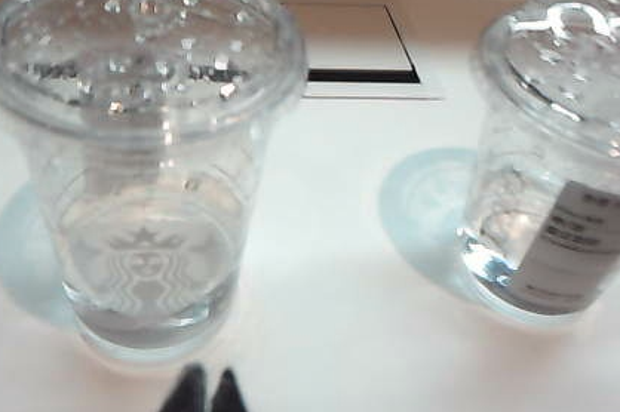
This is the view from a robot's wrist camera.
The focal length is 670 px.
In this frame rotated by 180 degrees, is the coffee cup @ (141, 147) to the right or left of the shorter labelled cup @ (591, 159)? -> right
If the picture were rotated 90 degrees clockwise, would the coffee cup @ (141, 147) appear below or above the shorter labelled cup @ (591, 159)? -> above
